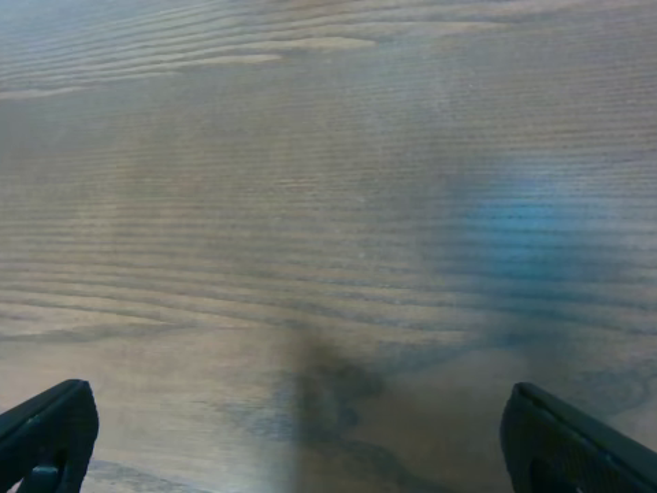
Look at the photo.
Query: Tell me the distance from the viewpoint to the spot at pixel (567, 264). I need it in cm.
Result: 18.8 cm
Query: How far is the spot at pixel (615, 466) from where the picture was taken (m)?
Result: 0.066 m
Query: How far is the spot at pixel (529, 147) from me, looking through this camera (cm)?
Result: 21.8 cm
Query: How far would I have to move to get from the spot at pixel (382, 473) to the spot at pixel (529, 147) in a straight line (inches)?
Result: 6.3 in
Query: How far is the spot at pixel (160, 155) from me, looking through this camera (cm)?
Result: 27.0 cm
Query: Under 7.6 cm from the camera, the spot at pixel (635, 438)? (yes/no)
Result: No
